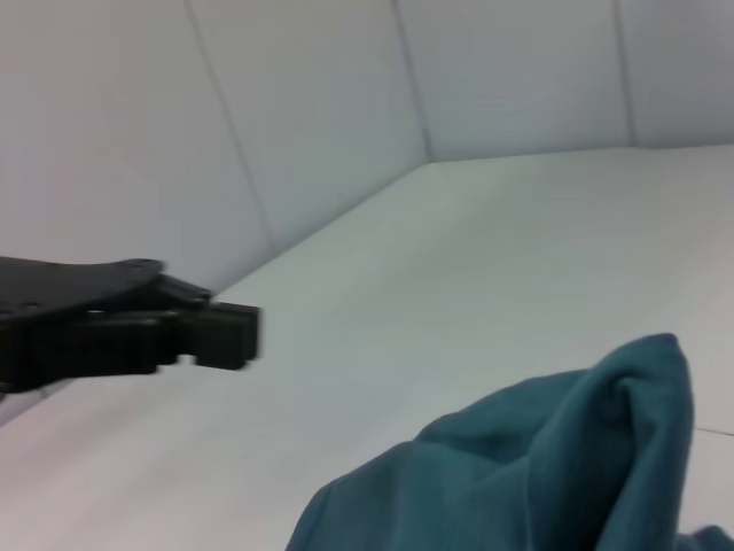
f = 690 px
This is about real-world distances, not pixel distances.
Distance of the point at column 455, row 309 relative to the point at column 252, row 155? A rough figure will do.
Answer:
456 millimeters
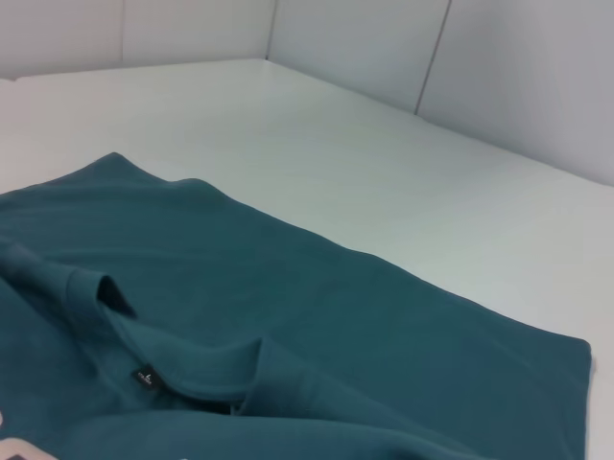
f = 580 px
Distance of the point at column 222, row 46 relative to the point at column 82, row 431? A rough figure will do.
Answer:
1005 millimeters
